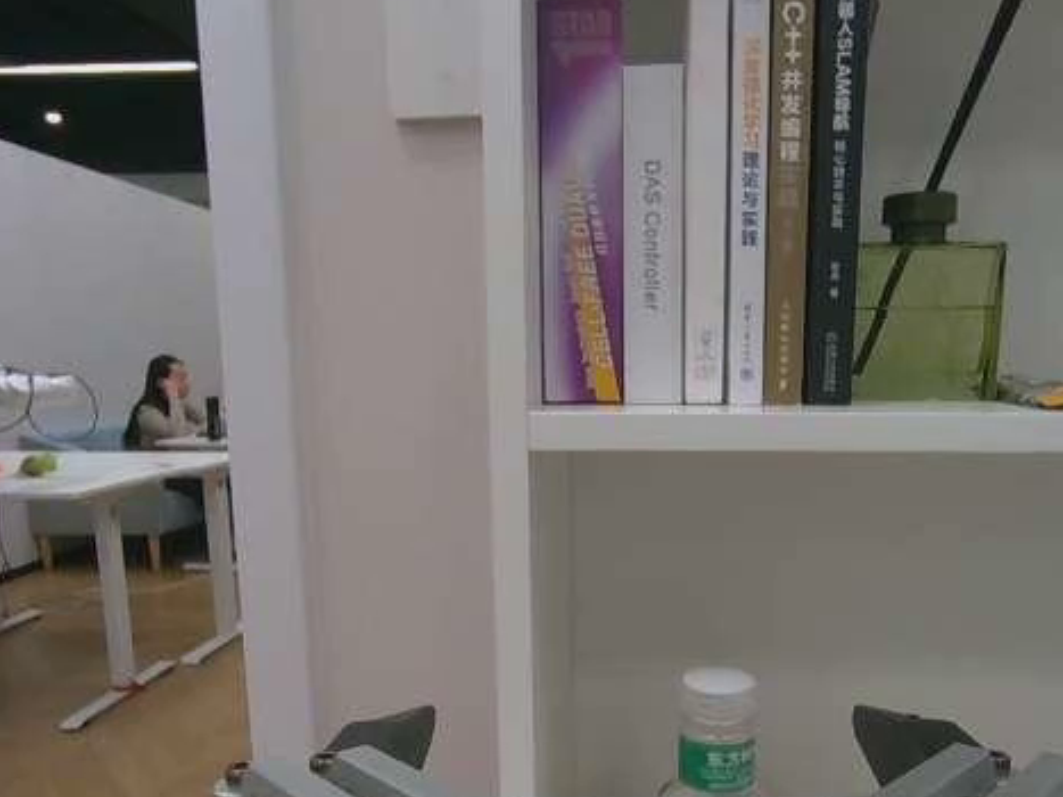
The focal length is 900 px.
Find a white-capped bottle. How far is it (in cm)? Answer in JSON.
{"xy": [720, 697], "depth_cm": 46.0}
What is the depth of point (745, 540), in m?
0.668
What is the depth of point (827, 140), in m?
0.439
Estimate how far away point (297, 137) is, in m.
0.640
